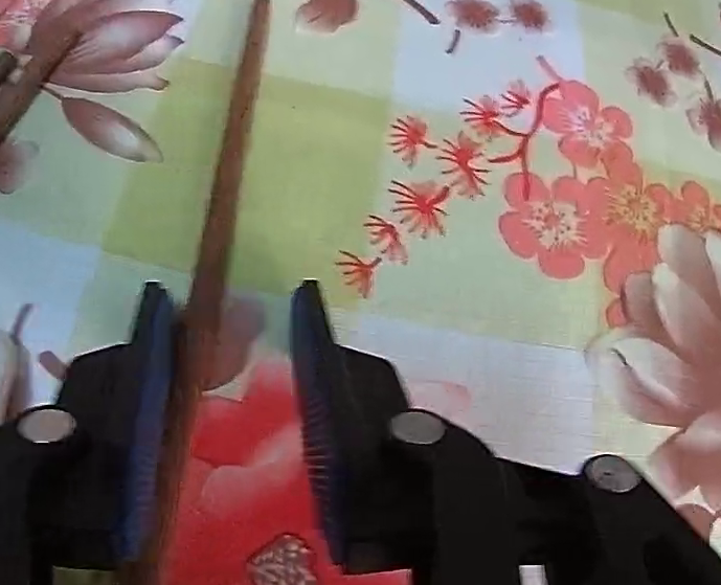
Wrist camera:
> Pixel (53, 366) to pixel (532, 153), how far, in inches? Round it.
About 5 in.
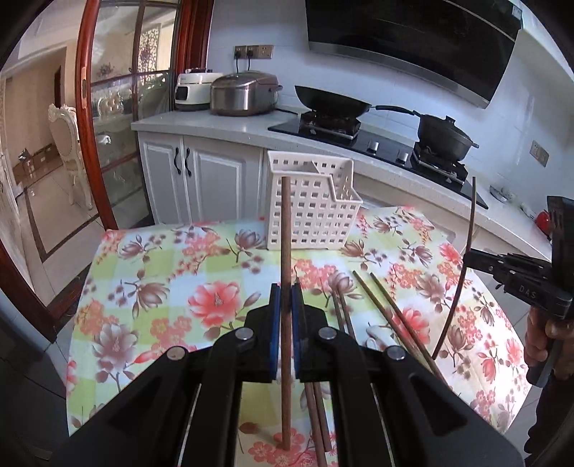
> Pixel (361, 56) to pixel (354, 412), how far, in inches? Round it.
About 45 in.
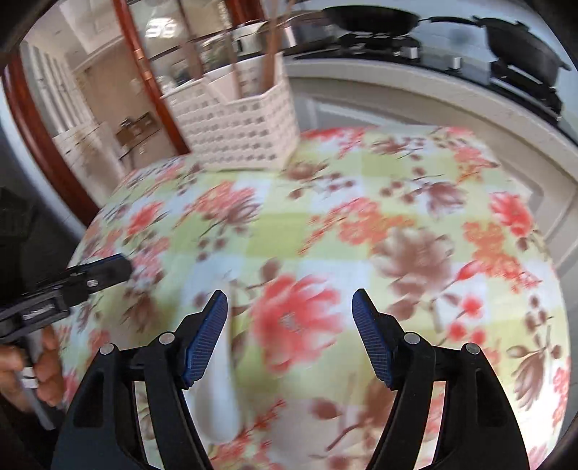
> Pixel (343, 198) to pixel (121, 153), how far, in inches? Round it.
About 197 in.
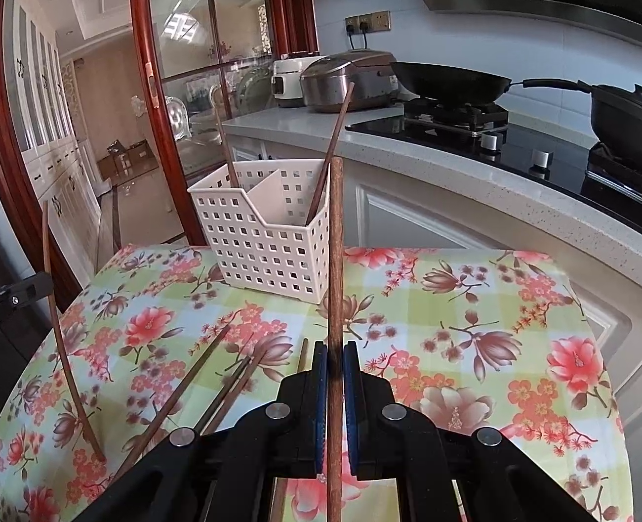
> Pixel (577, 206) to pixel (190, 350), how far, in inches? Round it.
About 21 in.
